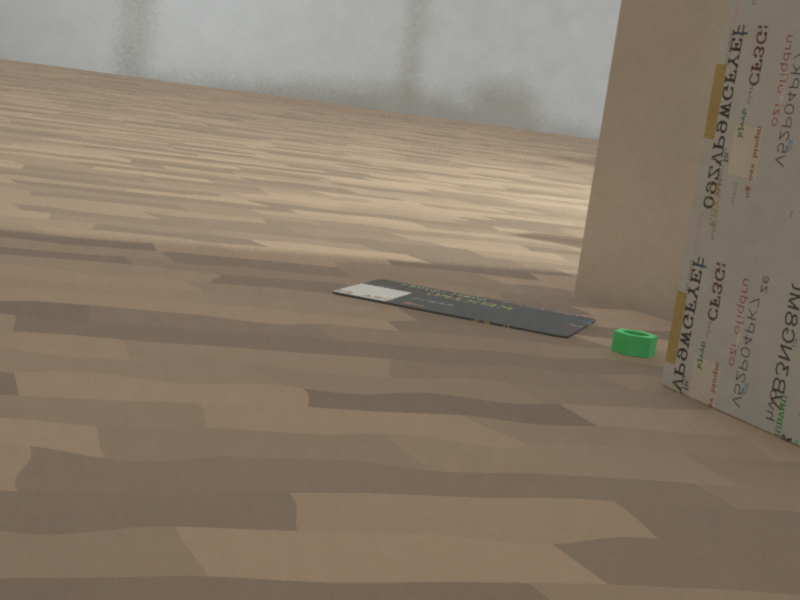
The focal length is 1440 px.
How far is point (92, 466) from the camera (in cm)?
26.4
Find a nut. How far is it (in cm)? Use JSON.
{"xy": [634, 343], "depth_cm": 46.7}
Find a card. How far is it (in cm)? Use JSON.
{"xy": [468, 307], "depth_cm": 51.8}
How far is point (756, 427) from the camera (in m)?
0.382
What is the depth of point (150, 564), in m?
0.218
